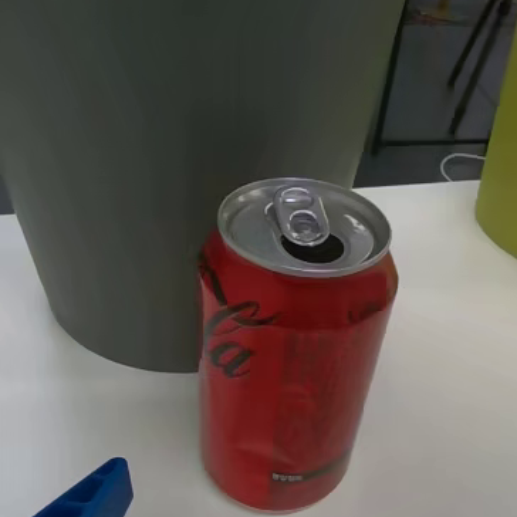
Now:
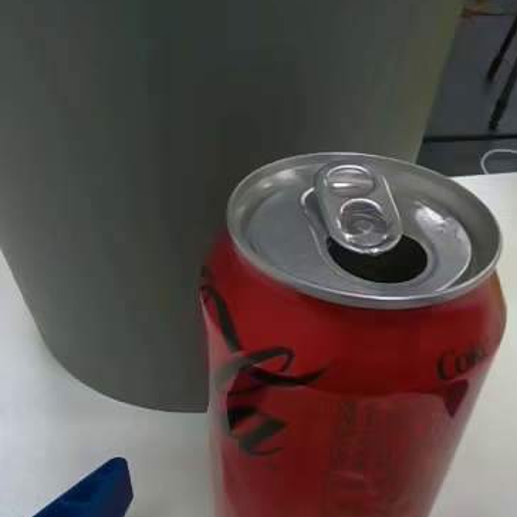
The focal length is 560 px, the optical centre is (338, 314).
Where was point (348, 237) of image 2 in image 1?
[294, 235]
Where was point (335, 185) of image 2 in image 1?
[287, 200]
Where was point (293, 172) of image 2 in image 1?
[260, 191]
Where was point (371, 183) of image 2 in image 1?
[310, 200]
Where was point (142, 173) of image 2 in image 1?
[151, 188]
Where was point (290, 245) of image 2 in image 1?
[257, 239]
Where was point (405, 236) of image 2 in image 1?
[331, 234]
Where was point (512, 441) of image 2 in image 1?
[429, 394]
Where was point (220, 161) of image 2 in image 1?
[207, 180]
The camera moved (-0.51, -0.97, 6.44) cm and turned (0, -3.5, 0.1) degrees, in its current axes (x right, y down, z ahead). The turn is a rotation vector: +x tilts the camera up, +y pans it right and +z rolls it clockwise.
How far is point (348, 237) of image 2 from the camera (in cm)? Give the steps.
In image 1: (294, 235)
Lens distortion: small
Corrected for the turn = (294, 235) rotated by (0, 3.5, -0.1) degrees = (328, 235)
Shift in x = 328 - 348 = -20 px
Pixels from centre = 328 - 338 = -10 px
Depth = (focal length * move right - pixels from centre * move ahead) / shift = (560 * (-0.51) - (-10) * 6.44) / (-20) = (-285.6 - (-64.4)) / (-20) = -221.2 / (-20) = 11.1 cm
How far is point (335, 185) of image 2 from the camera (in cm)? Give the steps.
In image 1: (287, 200)
Lens distortion: small
Corrected for the turn = (287, 200) rotated by (0, 3.5, -0.1) degrees = (321, 200)
Shift in y = 200 - 185 = 15 px
Pixels from centre = 200 - 314 = -114 px
Depth = (focal length * move down - pixels from centre * move ahead) / shift = (560 * (-0.97) - (-114) * 6.44) / 15 = (-543.2 - (-734.16)) / 15 = 190.96 / 15 = 12.7 cm
